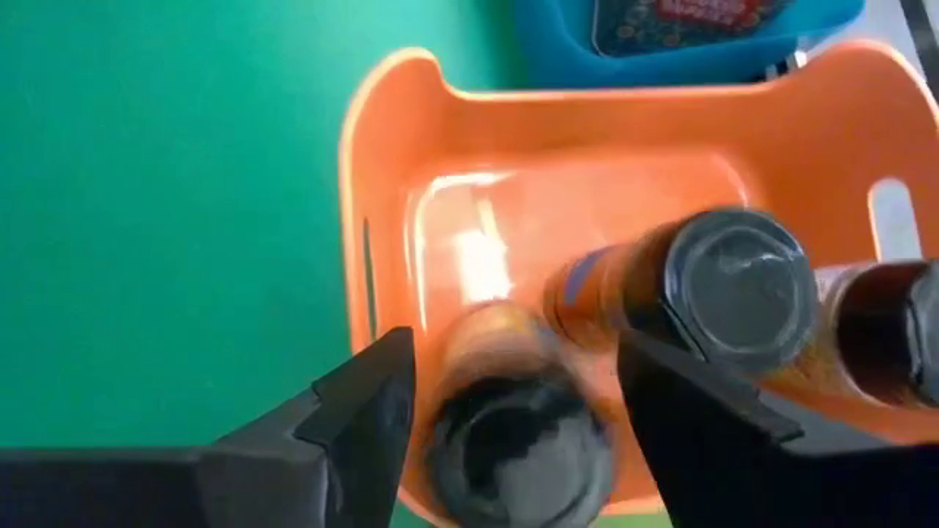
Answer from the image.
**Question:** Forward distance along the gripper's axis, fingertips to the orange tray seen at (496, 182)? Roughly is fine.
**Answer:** Close to 5 inches.

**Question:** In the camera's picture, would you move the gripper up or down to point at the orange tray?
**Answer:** Camera frame says up.

